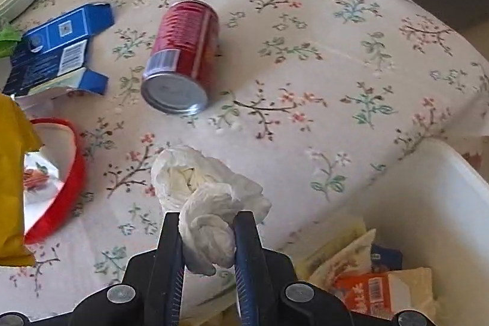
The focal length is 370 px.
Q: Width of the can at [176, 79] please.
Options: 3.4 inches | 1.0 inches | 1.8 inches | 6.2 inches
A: 1.8 inches
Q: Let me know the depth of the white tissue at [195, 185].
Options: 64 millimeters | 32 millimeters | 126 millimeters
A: 126 millimeters
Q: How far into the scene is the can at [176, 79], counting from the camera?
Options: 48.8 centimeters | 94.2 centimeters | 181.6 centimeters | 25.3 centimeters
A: 25.3 centimeters
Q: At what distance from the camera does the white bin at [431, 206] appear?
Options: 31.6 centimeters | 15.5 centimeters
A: 31.6 centimeters
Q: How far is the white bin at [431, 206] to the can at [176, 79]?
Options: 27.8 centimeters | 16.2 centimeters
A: 27.8 centimeters
